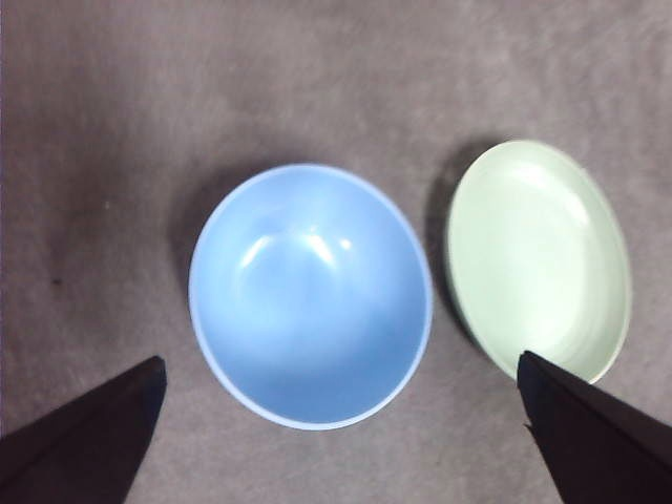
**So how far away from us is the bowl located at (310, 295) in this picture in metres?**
0.297 metres

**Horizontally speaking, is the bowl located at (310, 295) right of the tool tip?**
nope

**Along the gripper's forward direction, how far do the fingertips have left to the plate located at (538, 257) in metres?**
0.264 metres

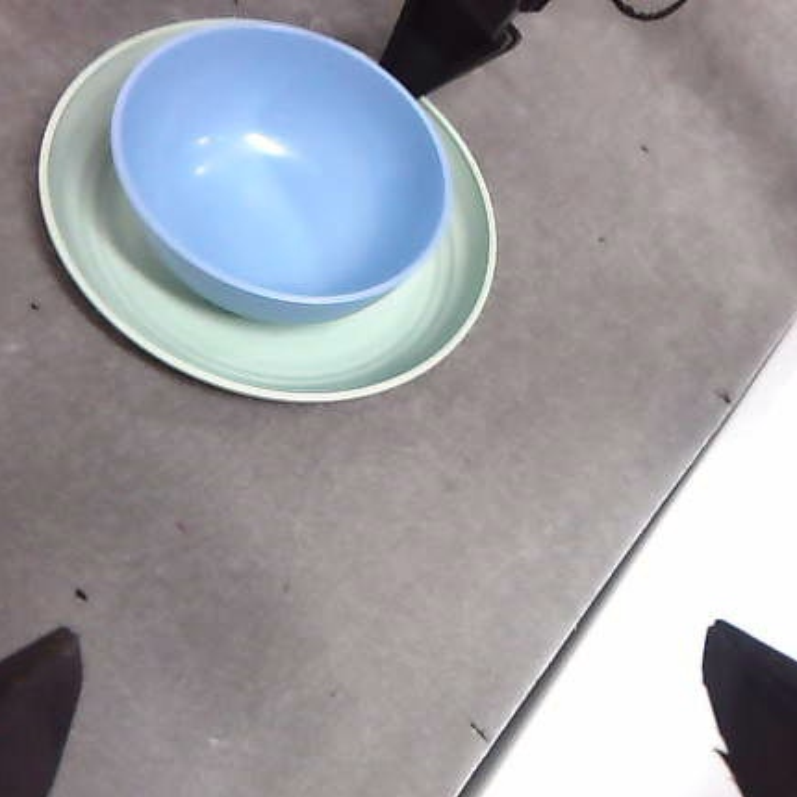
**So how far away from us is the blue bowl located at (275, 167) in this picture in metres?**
0.399 metres

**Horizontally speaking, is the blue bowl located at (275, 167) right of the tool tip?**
nope

